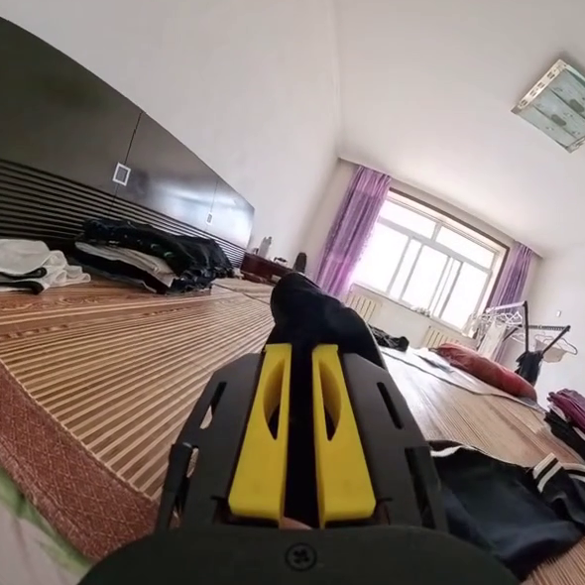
the spot at pixel [395, 196] observed depth - 5.38m.
closer to viewer the spot at pixel [380, 137] vs the spot at pixel [359, 505] - The spot at pixel [359, 505].
farther from lens, the spot at pixel [129, 469] or the spot at pixel [309, 120] - The spot at pixel [309, 120].
camera-nearest of the spot at pixel [138, 481] and the spot at pixel [354, 114] - The spot at pixel [138, 481].
